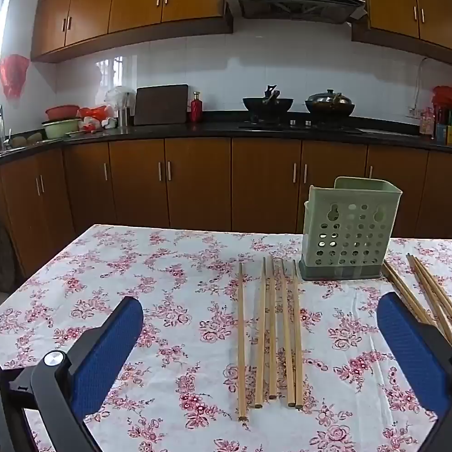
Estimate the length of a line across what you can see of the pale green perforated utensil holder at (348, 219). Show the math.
True size ~ 15.5 cm
Edge pixels: (345, 279), (355, 177)
Apparent size = sqrt((355 - 345)**2 + (279 - 177)**2) = 102 px
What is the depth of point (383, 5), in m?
1.319
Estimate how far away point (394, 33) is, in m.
1.400
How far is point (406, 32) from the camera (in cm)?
137.6
